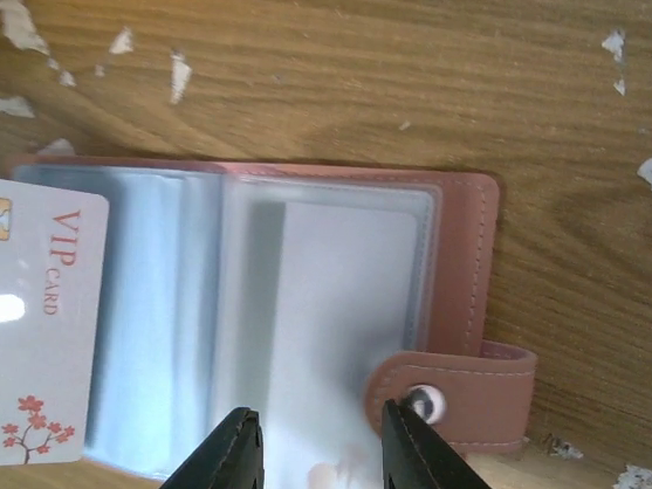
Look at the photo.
Operator: Tell me whether the jaws would still fall short of the white credit card at x=22, y=243 once pushed 9 cm along their axis. (yes/no)
Robot: No
Operator: How far must the arm move sideways so the gripper is aligned with the white credit card at x=22, y=243? Give it in centimetres. A rough figure will do.
Robot: 8 cm to the left
